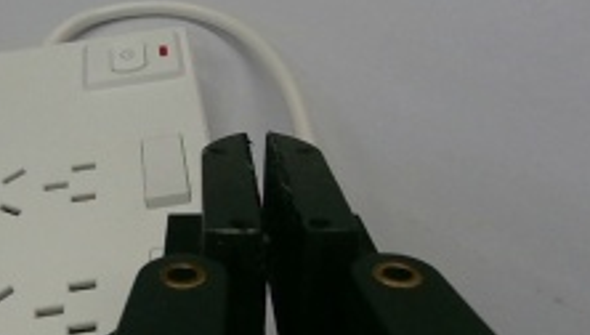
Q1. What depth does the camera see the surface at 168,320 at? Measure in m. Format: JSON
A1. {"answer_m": 0.062}

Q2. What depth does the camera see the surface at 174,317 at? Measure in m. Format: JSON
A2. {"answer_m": 0.062}

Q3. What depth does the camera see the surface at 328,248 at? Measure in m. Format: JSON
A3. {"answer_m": 0.076}

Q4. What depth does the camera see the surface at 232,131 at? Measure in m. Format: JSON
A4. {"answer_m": 0.226}

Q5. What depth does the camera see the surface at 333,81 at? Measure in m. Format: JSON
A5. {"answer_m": 0.248}

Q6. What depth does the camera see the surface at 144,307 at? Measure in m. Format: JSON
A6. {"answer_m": 0.063}

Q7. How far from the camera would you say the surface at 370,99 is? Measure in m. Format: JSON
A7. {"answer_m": 0.241}

